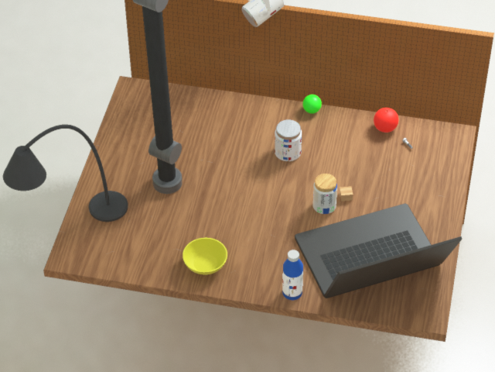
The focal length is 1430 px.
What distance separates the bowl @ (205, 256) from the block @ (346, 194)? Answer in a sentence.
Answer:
The bowl @ (205, 256) and the block @ (346, 194) sit about 45 cm from each other.
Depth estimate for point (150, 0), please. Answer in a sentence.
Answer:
The estimated depth of point (150, 0) from the camera is 359 cm.
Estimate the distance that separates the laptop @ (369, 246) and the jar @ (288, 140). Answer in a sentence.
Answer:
The direct distance between the laptop @ (369, 246) and the jar @ (288, 140) works out to 41 cm.
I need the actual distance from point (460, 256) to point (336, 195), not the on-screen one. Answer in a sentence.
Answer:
A string stretched from point (460, 256) to point (336, 195) would measure 88 cm.
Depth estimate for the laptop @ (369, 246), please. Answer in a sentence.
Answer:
From the lens, the laptop @ (369, 246) is about 398 cm away.
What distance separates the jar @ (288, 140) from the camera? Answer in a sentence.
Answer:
Along the camera's viewing axis, the jar @ (288, 140) is 416 cm out.
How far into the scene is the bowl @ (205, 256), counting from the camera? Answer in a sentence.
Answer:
The z-distance from the camera to the bowl @ (205, 256) is 398 cm.
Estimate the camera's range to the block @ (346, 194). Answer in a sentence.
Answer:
The block @ (346, 194) is at a depth of 410 cm.
